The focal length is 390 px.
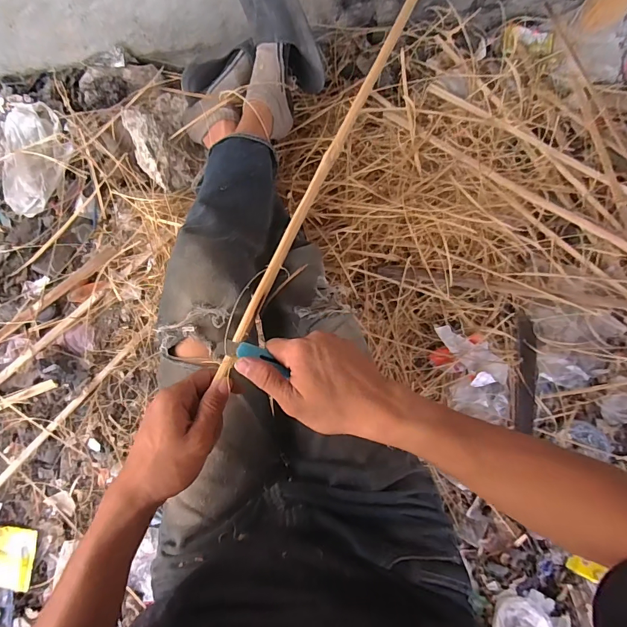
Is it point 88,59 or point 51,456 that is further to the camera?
point 88,59

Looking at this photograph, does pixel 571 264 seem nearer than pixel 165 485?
No

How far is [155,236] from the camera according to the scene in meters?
0.80

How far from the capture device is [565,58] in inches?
40.15

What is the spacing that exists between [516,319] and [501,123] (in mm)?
439

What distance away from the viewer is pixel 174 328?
48.2 cm

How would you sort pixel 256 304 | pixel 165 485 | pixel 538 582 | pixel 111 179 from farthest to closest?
pixel 111 179 > pixel 538 582 > pixel 256 304 > pixel 165 485

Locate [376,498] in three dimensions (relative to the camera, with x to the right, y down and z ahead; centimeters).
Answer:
(6.9, 21.1, 44.2)

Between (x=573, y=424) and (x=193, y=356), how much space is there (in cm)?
72.7

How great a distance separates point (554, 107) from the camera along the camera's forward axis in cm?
96.8

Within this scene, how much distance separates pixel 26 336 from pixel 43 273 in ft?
0.46

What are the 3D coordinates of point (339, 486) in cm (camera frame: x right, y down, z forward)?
(2.7, 20.5, 45.4)

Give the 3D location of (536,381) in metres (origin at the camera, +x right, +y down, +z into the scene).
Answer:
(0.427, 0.136, 0.805)

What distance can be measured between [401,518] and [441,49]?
1038 mm

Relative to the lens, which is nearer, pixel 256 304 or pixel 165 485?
pixel 165 485

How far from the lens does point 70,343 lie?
741 millimetres

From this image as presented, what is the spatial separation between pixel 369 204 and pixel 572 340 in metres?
0.48

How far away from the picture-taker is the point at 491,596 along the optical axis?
690mm

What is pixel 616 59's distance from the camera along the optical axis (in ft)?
3.45

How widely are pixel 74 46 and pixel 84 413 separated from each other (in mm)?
804

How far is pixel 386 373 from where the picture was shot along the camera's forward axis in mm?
807

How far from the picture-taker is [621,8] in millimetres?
985

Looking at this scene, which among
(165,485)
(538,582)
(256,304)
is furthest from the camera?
(538,582)
